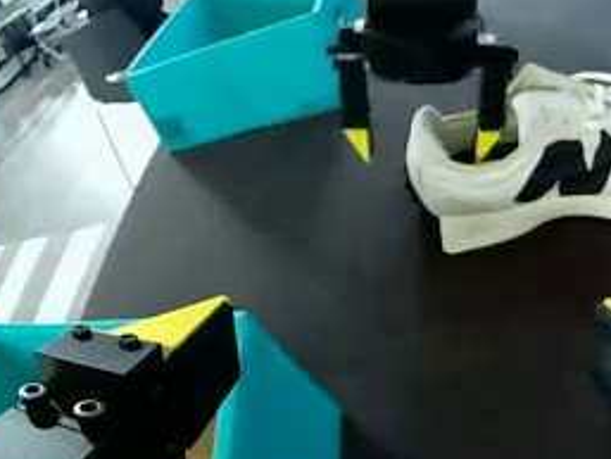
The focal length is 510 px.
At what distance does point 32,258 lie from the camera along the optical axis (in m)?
2.32

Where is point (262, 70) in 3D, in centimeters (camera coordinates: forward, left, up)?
(62.3, 5.9, 20.0)

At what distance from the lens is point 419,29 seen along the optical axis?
0.26 m

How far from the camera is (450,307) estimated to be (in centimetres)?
39.5

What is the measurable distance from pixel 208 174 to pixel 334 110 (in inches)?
7.50

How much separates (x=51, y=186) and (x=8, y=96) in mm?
3055

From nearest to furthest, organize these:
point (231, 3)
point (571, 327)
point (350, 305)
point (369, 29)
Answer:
1. point (369, 29)
2. point (571, 327)
3. point (350, 305)
4. point (231, 3)

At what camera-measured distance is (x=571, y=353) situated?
12.69 inches

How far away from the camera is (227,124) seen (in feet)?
2.29

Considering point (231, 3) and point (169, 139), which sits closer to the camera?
point (169, 139)

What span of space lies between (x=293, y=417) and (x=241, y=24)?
2.773 feet

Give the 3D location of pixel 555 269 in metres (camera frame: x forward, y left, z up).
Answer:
(0.372, -0.198, -0.040)

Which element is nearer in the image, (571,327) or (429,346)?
(571,327)

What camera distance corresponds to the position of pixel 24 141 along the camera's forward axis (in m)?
3.55

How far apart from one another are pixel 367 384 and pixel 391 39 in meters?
0.26

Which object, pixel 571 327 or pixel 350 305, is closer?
pixel 571 327

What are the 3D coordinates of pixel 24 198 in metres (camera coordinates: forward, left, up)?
(2.818, 1.774, 0.088)

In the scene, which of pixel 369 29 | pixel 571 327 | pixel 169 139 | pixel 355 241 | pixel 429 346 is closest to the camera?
pixel 369 29

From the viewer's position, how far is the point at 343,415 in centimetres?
37.2

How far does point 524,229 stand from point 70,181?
2786 millimetres

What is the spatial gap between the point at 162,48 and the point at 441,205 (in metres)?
0.56

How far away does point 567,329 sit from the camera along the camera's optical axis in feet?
1.10

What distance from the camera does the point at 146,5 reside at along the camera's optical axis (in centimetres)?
182.0
